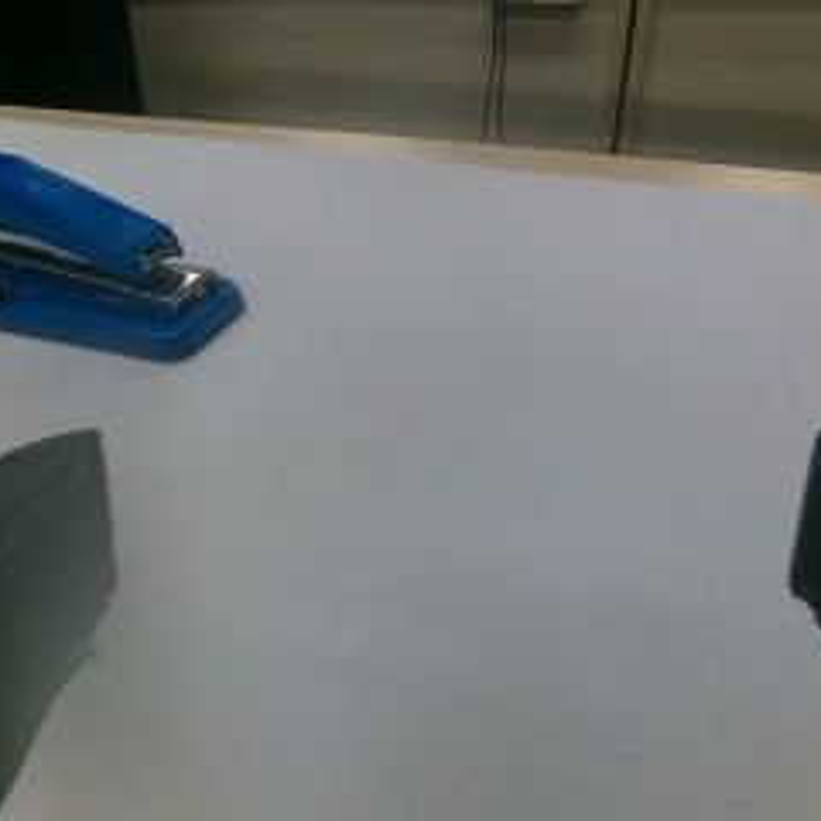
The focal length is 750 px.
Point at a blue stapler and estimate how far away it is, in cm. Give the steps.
Position in the image: (66, 271)
Edge pixels: (57, 341), (88, 190)
Apparent span = √((88 - 57)² + (341 - 190)²) = 154 px
Real span ≈ 5.8 cm
Distance from the camera = focal length · real span / apparent span = 750 · 5.8 / 154 = 28.2 cm
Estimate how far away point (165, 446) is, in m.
0.232
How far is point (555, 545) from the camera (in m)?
0.192
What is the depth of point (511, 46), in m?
1.381
